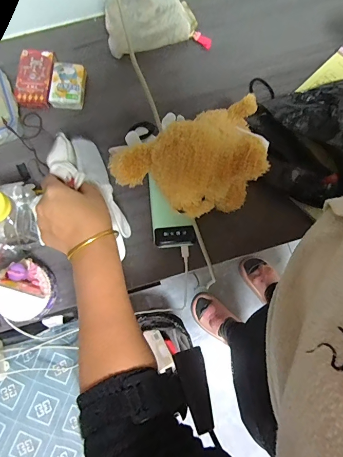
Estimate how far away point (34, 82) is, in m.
0.595
